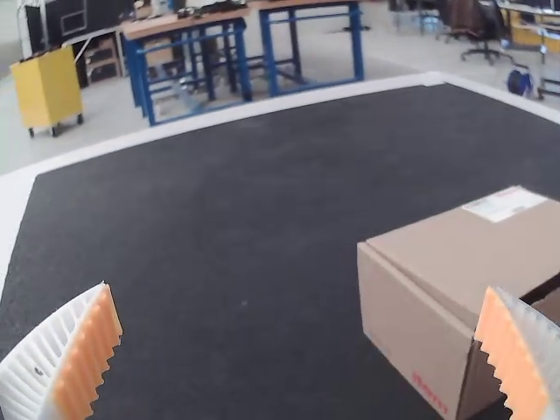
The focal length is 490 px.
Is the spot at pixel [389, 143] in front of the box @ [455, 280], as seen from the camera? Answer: No
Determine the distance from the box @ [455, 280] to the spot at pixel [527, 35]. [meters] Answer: Best guess: 5.82m.
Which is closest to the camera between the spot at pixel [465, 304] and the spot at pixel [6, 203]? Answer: The spot at pixel [465, 304] is closer.
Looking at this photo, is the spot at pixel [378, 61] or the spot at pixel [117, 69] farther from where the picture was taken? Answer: The more distant is the spot at pixel [117, 69].
